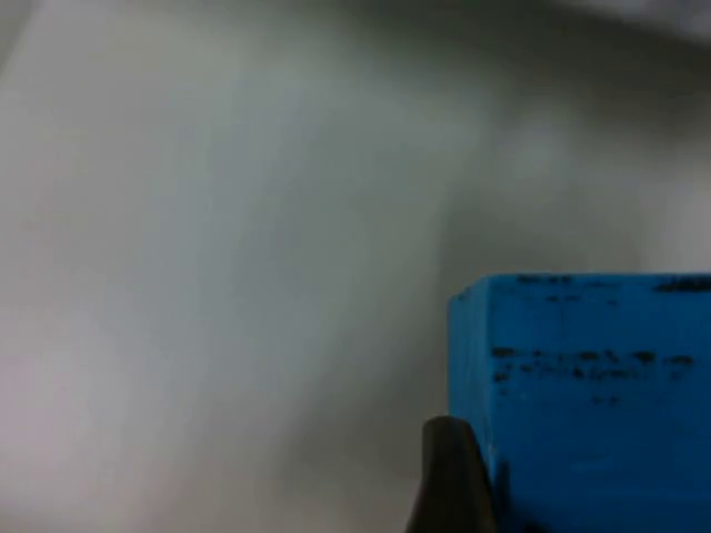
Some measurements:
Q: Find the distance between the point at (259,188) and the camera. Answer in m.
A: 0.180 metres
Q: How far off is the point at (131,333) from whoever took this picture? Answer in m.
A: 0.173 metres
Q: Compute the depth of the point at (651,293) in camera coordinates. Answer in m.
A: 0.098 metres
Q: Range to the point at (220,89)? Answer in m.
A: 0.183 metres
